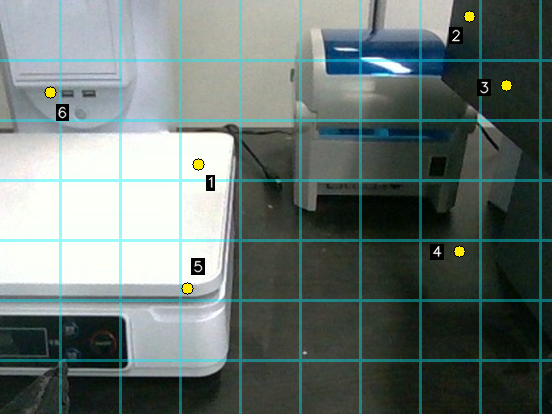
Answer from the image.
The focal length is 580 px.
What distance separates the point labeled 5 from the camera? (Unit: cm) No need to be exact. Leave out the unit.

35

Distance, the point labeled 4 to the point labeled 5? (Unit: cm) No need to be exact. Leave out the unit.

32

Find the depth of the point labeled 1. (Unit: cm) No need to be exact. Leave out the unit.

53

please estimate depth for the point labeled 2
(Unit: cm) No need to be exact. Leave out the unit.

45

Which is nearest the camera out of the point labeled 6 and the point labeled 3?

point labeled 3

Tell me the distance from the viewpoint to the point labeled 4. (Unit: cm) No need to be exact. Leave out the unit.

57

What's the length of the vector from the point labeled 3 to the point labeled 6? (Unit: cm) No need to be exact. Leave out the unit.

47

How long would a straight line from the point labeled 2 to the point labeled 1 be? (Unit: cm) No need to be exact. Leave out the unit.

25

